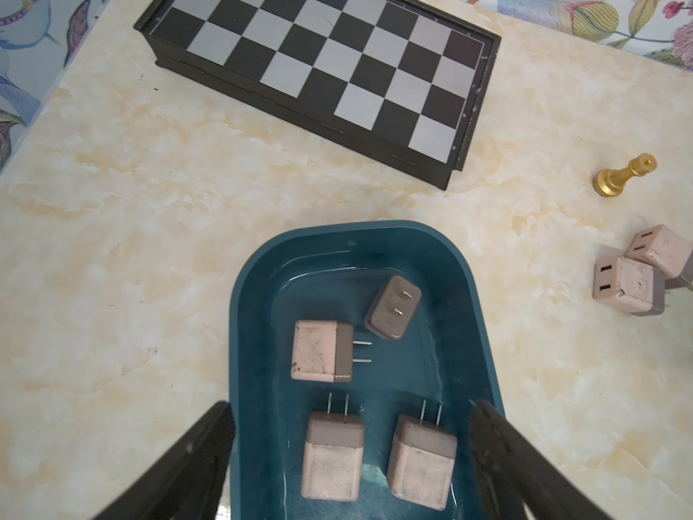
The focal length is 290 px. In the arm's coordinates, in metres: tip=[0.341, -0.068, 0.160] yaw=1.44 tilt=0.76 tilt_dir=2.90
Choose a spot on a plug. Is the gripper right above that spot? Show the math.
Plug: pixel (629, 286)
Where the gripper would land: (336, 379)
Gap right in the image: about 0.256 m
Gap up in the image: about 0.068 m
Image right, in the arm's axes = (cos(yaw), sin(yaw)) = (cos(1.44), sin(1.44)) = (0.130, 0.991)
Image up, in the arm's axes = (-sin(yaw), cos(yaw)) = (-0.991, 0.130)
Move = gap right * image right + gap up * image up = 0.256 * (0.130, 0.991) + 0.068 * (-0.991, 0.130) = (-0.034, 0.263) m
Goal = tip + move = (0.341, -0.068) + (-0.034, 0.263) = (0.307, 0.195) m
Length of the move = sqrt((-0.034)^2 + 0.263^2) = 0.265 m
Lined up (within 0.02 m)? 0.265 >= 0.02, so no
